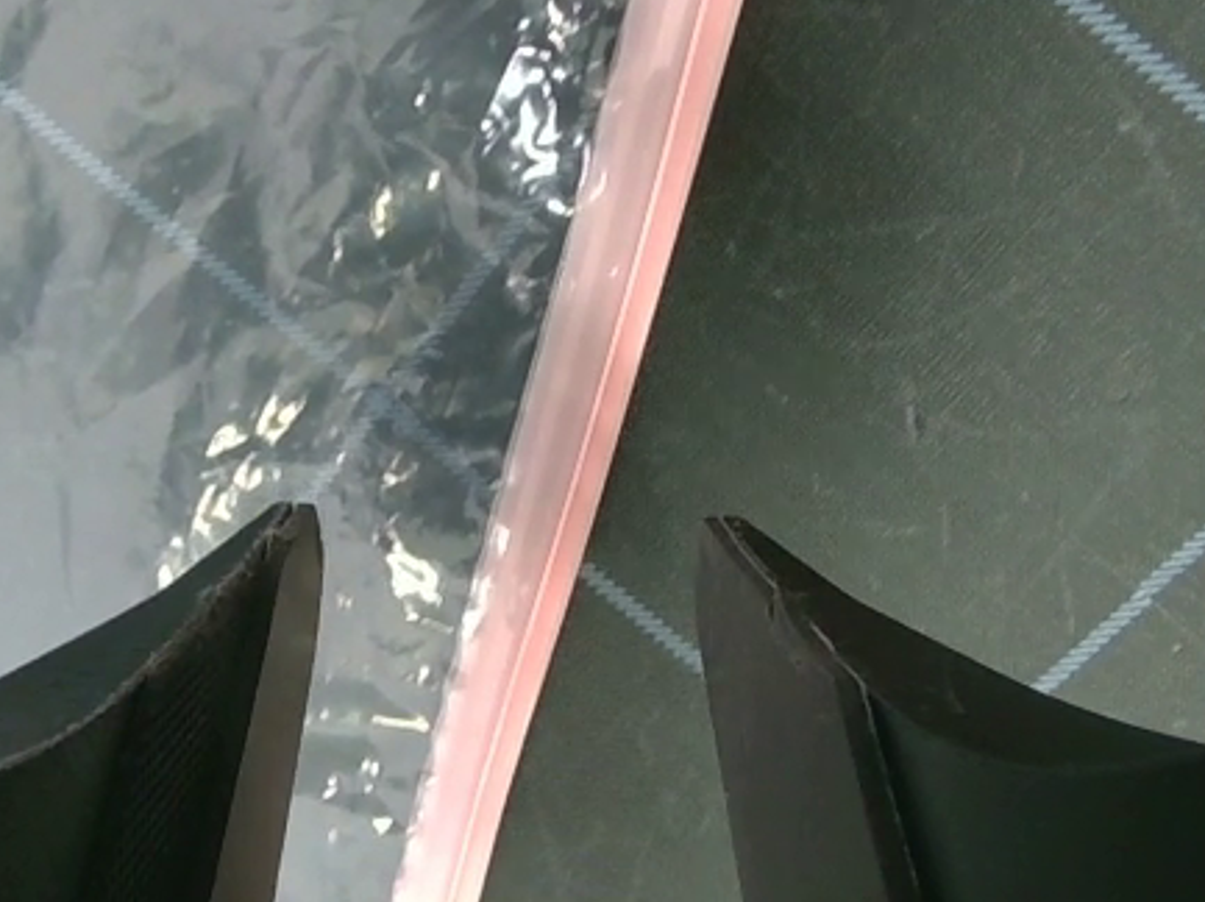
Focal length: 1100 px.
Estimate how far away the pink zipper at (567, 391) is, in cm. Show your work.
Physical size ≈ 1.6 cm
Opposite edges: (530, 381), (626, 409)
Size in pixels = √((626 − 530)² + (409 − 381)²) = 100 px
Distance = focal length × physical size / size in pixels = 1100 × 1.6 / 100 = 17.6 cm
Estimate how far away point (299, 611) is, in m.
0.14
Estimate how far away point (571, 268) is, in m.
0.17
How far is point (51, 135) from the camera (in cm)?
17.8
